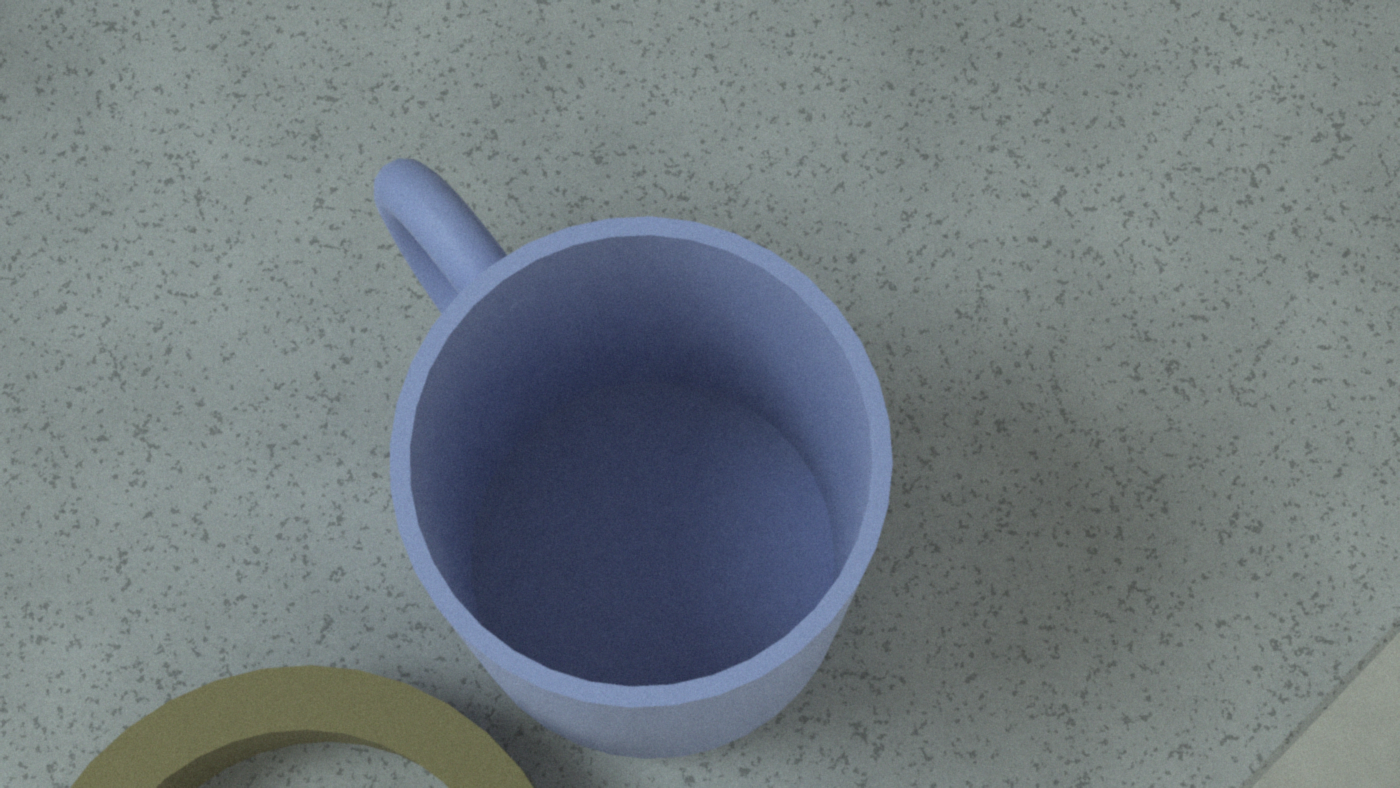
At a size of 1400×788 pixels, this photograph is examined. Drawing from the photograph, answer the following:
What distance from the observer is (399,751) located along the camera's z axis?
0.37 m

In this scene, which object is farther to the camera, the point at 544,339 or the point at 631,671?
the point at 631,671

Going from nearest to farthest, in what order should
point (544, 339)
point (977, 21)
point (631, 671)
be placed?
1. point (544, 339)
2. point (631, 671)
3. point (977, 21)

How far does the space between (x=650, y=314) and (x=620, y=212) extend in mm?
62

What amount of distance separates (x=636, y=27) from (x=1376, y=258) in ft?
0.51

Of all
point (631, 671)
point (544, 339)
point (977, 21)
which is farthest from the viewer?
point (977, 21)

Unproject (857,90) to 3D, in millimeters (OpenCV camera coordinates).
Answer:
(32, -62, 425)

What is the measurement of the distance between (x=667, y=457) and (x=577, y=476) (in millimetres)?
18

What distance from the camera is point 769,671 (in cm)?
30.4

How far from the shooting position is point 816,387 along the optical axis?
350 mm

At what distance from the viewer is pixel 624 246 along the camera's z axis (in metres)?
0.33

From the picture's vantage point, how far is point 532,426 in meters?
0.40

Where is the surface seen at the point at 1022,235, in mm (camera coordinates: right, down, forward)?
(64, -32, 417)

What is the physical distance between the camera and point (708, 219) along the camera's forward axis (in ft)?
1.37

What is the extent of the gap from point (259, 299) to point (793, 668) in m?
0.15

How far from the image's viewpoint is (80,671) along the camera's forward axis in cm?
39.5

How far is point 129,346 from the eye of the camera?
0.41m

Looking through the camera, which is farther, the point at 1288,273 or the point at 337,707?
the point at 1288,273

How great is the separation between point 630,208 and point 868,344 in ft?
0.18

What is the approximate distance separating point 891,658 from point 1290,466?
87 millimetres

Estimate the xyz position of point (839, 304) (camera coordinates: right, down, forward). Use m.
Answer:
(0.028, -0.018, 0.414)

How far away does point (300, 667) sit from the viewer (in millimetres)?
372

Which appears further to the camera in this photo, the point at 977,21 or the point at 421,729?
the point at 977,21
